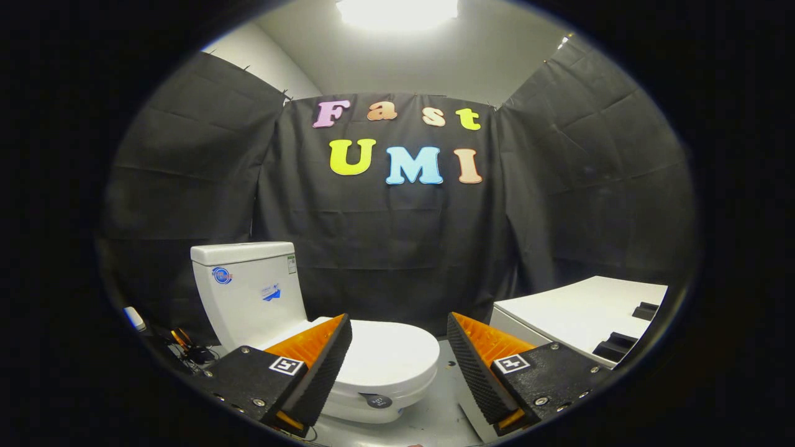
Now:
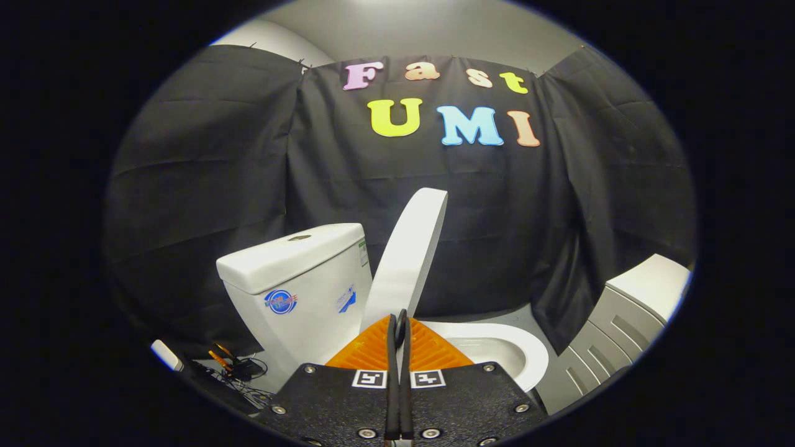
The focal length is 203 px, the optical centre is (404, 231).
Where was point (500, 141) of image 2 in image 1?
[440, 180]
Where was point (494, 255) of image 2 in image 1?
[430, 284]
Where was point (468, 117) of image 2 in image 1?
[413, 157]
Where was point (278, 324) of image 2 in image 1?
[219, 294]
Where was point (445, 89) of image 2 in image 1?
[399, 130]
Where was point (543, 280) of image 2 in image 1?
[486, 310]
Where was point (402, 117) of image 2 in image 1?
[356, 157]
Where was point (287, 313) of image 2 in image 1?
[225, 284]
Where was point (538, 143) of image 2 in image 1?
[480, 179]
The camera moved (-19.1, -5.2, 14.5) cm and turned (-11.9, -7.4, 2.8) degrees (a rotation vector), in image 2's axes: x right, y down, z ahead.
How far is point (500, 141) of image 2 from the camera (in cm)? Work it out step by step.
In image 1: (440, 180)
Lens distortion: too large to triangulate
Estimated depth ≈ 99.1 cm
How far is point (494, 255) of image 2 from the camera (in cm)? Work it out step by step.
In image 1: (430, 284)
Lens distortion: too large to triangulate
Estimated depth ≈ 110.3 cm
